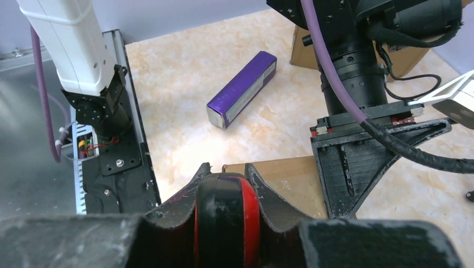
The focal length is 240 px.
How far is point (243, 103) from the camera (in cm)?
48.1
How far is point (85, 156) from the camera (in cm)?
44.6
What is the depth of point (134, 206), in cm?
39.8
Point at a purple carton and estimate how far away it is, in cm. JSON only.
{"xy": [226, 105], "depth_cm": 44.3}
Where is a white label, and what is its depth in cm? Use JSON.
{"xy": [244, 99], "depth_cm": 47.6}
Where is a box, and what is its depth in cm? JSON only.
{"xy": [405, 58], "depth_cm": 47.0}
